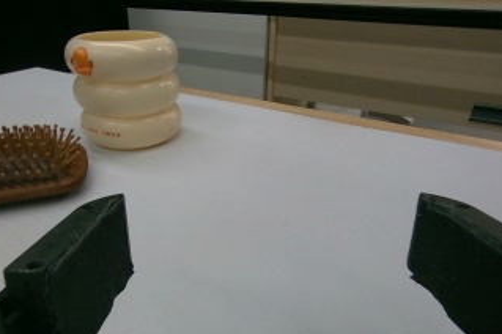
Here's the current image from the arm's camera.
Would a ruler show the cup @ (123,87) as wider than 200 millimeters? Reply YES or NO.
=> NO
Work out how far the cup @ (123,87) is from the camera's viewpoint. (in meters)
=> 0.301 meters
